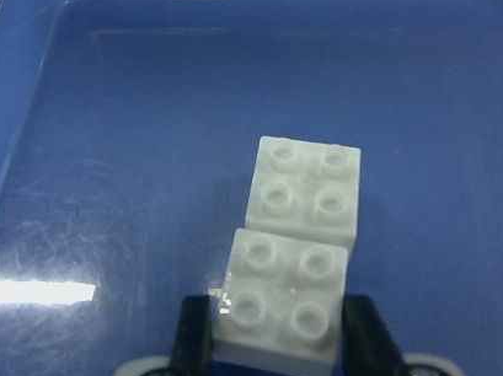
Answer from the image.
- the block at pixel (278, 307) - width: 31 millimetres
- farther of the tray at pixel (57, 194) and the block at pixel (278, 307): The tray
